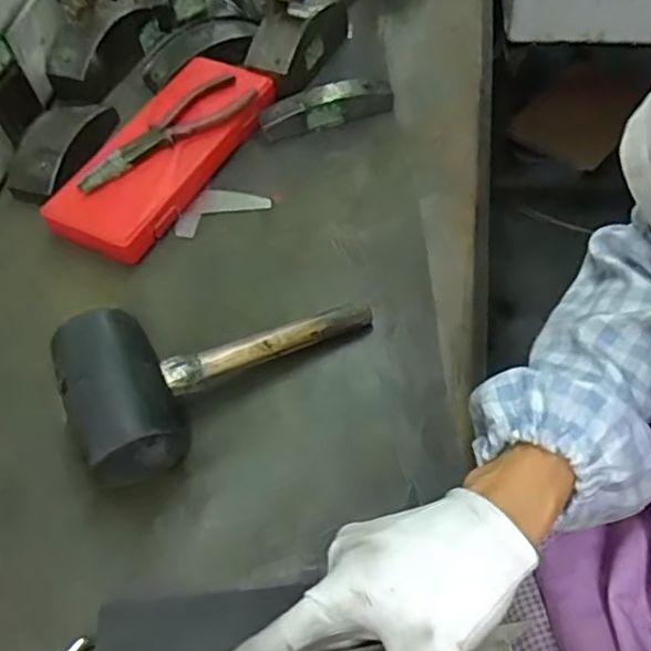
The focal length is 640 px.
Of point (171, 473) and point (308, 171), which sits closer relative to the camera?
point (171, 473)

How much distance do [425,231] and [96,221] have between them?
0.965ft

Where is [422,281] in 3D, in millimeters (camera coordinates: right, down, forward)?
(85, -37, 556)

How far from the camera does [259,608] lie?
390 millimetres

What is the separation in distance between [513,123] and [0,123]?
4.082 ft

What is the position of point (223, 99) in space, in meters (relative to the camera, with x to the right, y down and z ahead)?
(-0.100, -0.222, 0.651)

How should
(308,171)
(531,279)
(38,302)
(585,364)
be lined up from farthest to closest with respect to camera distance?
1. (531,279)
2. (308,171)
3. (38,302)
4. (585,364)

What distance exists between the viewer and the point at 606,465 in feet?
0.963

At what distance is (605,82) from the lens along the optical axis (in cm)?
155.3

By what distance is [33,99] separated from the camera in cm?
65.2

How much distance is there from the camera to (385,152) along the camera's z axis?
0.656 metres

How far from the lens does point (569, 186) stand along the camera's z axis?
157.9 cm

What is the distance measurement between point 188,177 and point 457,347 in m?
0.297

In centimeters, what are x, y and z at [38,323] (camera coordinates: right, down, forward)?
(-24.4, 0.0, 55.5)

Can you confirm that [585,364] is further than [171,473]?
No

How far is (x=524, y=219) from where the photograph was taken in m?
1.557

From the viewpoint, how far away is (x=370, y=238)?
59.1cm

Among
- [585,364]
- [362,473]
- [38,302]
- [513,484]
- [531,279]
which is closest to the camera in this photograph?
[513,484]

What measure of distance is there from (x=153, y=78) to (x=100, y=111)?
0.087 m

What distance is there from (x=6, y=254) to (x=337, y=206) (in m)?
0.307

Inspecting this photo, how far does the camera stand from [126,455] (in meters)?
0.414

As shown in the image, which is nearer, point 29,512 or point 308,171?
point 29,512

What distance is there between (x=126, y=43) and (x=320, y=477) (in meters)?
0.553
